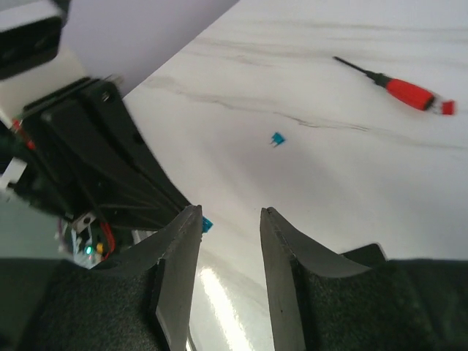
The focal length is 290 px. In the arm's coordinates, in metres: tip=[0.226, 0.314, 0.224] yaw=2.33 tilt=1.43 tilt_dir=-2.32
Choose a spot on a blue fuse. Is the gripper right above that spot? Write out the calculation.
Blue fuse: pixel (278, 139)
Going straight down, the gripper lands at: (309, 284)
Offset right in the image ≈ -0.018 m
Offset up in the image ≈ 0.202 m
Image right, in the arm's axes = (cos(yaw), sin(yaw)) = (cos(2.33), sin(2.33)) = (-0.688, 0.725)
Image up, in the arm's axes = (-sin(yaw), cos(yaw)) = (-0.725, -0.688)
Move = offset right × image right + offset up × image up = -0.018 × (-0.688, 0.725) + 0.202 × (-0.725, -0.688) = (-0.134, -0.152) m
Goal = tip + move = (0.226, 0.314) + (-0.134, -0.152) = (0.092, 0.162) m
Length of the move = √((-0.134)² + (-0.152)²) = 0.203 m
Lined up (within 0.02 m)? 0.203 ≥ 0.02, so no
